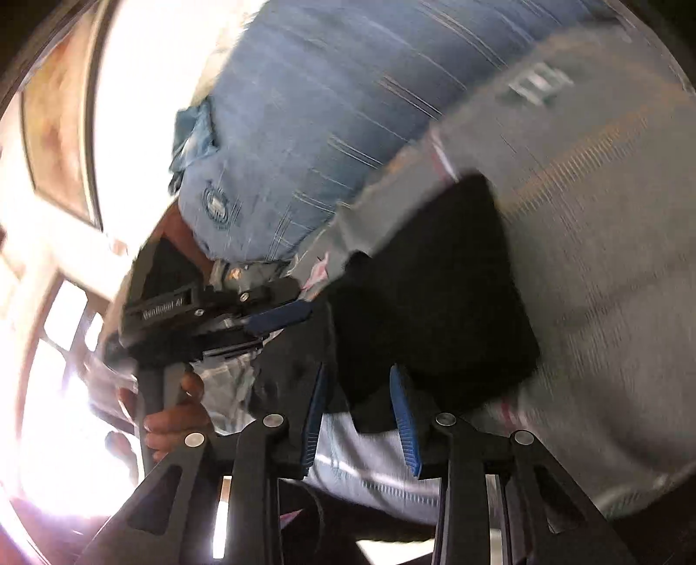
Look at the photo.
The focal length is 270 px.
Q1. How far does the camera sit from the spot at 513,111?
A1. 7.1 in.

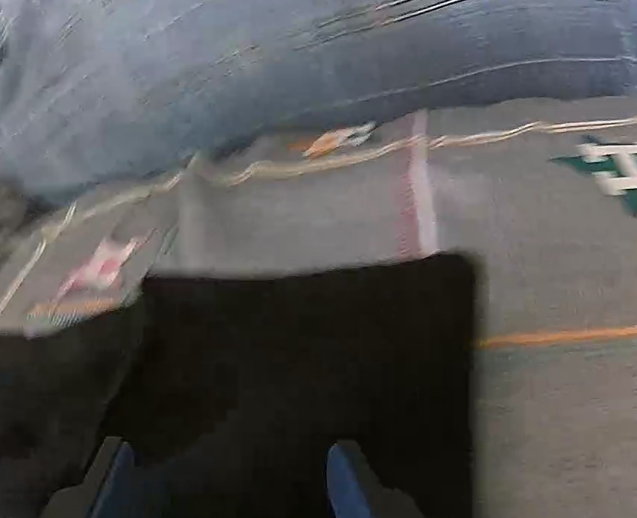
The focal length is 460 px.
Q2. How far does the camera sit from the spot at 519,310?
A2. 7.9 in.

